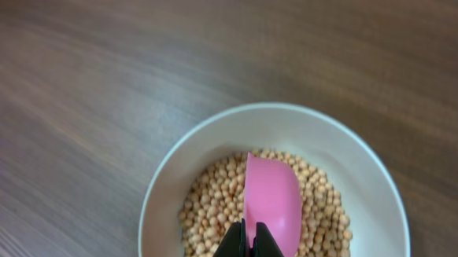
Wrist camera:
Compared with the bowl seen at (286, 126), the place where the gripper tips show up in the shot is lower.
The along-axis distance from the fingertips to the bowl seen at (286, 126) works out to 11.5cm.
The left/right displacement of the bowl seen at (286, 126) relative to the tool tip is 2.8cm right.
